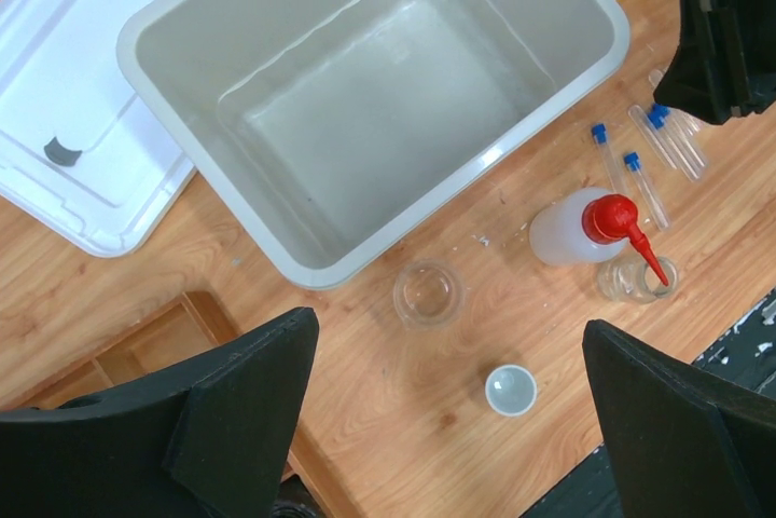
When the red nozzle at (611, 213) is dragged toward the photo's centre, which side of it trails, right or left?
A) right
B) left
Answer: A
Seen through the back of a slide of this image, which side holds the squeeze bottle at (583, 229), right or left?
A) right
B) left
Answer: B
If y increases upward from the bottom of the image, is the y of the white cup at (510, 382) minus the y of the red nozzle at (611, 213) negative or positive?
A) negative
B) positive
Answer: A
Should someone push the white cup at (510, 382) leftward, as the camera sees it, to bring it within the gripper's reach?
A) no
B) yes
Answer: B
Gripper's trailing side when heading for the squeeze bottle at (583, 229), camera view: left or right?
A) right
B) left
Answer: B
